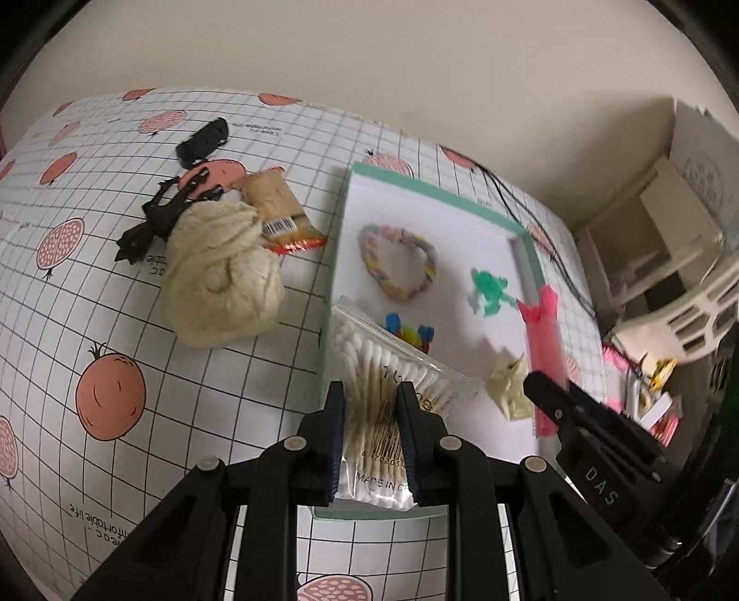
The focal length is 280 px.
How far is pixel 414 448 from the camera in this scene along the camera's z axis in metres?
0.081

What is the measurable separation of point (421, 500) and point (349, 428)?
4.8cm

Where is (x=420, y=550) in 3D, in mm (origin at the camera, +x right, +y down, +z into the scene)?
(39, 175, 158)

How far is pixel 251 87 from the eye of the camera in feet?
0.982

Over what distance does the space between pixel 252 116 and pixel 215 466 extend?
39.1 cm

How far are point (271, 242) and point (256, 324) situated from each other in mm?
63

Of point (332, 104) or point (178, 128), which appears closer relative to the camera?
point (178, 128)

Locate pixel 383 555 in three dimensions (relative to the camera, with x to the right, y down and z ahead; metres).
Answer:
(0.011, 0.170, 0.150)

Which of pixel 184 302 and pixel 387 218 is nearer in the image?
pixel 184 302

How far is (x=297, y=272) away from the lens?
216 mm

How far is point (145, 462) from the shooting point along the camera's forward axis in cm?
12.5

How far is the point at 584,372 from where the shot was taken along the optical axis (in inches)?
11.52

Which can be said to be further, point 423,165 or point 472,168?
point 472,168

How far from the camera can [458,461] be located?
70mm

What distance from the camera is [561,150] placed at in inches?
14.20

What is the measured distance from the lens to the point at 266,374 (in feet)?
0.589

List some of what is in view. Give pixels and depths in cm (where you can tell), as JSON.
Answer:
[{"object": "cream knotted cloth", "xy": [222, 273], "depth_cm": 16.5}, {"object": "snack packet", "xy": [282, 213], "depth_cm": 20.2}, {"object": "green-rimmed white tray", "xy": [344, 222]}, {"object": "black clip", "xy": [203, 141], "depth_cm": 21.6}]

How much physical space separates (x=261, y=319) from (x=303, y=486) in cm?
12.9
